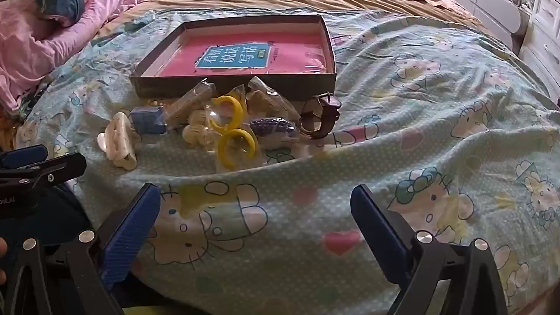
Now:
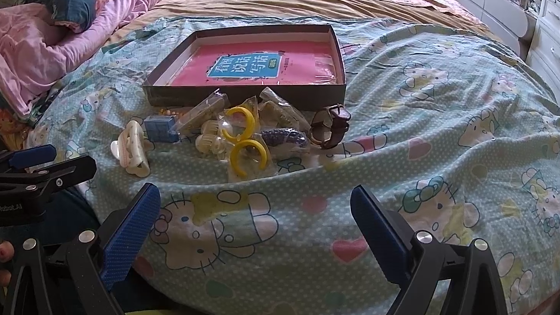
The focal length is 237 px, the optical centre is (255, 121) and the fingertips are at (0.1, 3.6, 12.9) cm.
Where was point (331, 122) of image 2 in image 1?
[321, 111]
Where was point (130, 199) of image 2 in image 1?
[118, 193]
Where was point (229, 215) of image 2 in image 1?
[216, 207]
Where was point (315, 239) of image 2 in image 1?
[306, 231]
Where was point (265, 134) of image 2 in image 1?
[253, 124]
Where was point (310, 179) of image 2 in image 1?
[300, 169]
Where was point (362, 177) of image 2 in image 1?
[353, 168]
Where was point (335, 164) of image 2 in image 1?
[325, 154]
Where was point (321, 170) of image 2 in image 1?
[311, 160]
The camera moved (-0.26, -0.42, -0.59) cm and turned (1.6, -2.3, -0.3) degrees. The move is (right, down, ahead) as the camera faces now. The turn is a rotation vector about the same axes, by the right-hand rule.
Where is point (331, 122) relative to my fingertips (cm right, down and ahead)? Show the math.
Same point in image 1: (321, 111)
Lens distortion: small
Without the rotation = (321, 111) rotated by (-1.6, 2.3, 0.3) degrees = (331, 118)
Shift in y = 118 - 122 = -4 px, too small to triangulate
Estimated depth: about 20.8 cm
Right of the camera: about 7.0 cm
Down from the camera: about 0.1 cm
From the fingertips = (right, down, depth) - fingertips = (7.0, 0.1, 20.8) - (0.1, 3.6, 12.9) = (6.9, -3.5, 7.9) cm
Between the fingers? no
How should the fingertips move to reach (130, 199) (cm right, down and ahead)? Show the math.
Same point in image 1: (118, 193)
Lens distortion: too large to triangulate
Estimated depth: about 22.6 cm
Right of the camera: about -13.8 cm
Down from the camera: about 8.6 cm
From the fingertips = (right, down, depth) - fingertips = (-13.8, 8.6, 22.6) - (0.1, 3.6, 12.9) = (-13.9, 5.0, 9.7) cm
Between the fingers? no
